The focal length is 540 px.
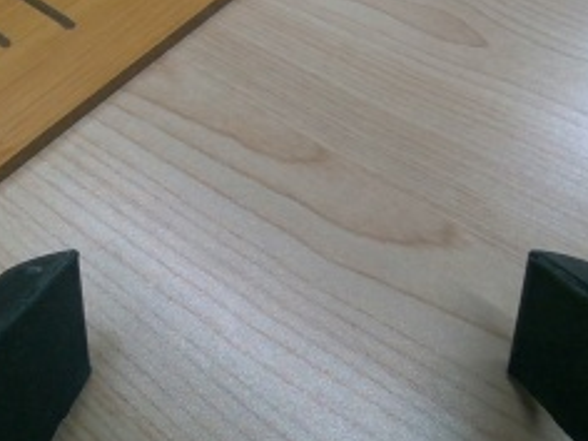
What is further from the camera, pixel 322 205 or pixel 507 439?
pixel 322 205

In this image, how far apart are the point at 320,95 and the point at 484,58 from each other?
0.045m

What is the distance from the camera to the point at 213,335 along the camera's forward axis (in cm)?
10.2

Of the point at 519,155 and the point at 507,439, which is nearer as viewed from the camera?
the point at 507,439

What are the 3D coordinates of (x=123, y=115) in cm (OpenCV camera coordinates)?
(-4.1, -2.5, 12.9)

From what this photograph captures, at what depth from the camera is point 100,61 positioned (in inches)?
5.25

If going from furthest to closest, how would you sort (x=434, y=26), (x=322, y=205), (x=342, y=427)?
1. (x=434, y=26)
2. (x=322, y=205)
3. (x=342, y=427)

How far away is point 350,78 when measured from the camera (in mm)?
140

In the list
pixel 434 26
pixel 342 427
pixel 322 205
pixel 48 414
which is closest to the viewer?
pixel 48 414

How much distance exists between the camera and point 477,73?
143 millimetres

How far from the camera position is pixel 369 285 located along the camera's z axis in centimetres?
11.0

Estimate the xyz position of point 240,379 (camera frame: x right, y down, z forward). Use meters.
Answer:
(-0.010, 0.029, 0.098)

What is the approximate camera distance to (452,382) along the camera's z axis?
0.100 meters

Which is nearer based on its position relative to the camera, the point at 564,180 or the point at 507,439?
the point at 507,439

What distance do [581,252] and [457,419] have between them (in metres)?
0.047

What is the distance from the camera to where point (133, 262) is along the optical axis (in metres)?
0.109

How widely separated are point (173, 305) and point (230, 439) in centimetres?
2.8

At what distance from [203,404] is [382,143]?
72 mm

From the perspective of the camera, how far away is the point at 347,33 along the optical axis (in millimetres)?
148

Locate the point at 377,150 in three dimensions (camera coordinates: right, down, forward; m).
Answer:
(0.019, -0.016, 0.128)

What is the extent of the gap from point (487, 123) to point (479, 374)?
0.205 feet

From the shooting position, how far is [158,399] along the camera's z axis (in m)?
0.095

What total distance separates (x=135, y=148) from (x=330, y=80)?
0.051 meters
